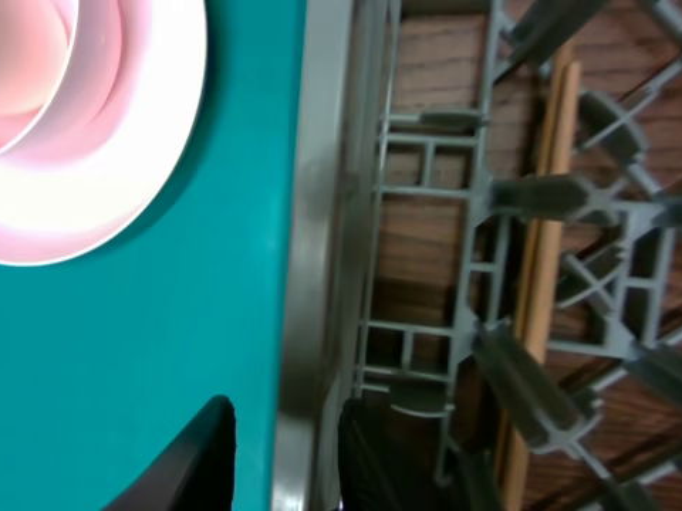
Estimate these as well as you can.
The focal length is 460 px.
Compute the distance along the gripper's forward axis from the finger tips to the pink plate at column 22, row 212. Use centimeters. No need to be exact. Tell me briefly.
14 centimeters ahead.
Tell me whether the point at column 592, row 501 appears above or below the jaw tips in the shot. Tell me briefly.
In the shot, the point at column 592, row 501 is below the jaw tips.
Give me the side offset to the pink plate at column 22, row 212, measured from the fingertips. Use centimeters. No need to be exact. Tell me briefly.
Best guess: 13 centimeters left.
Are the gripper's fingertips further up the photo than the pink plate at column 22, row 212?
No.
